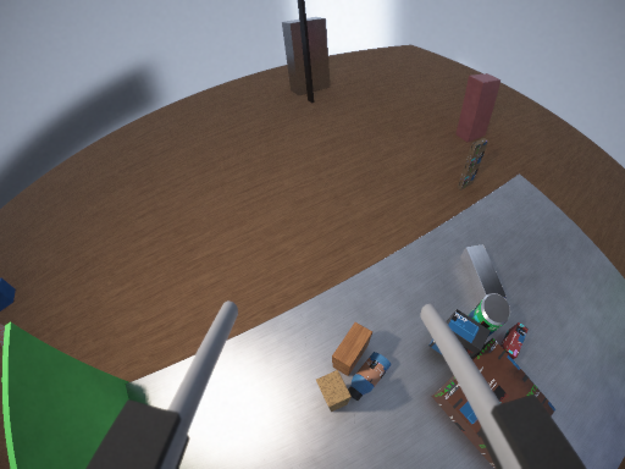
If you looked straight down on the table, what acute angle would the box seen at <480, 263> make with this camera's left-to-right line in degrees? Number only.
85
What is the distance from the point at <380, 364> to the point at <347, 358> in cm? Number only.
8.2
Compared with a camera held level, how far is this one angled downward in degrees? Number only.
51
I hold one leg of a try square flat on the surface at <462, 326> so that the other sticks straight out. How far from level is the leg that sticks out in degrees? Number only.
90
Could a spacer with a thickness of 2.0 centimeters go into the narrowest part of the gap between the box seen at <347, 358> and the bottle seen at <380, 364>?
no
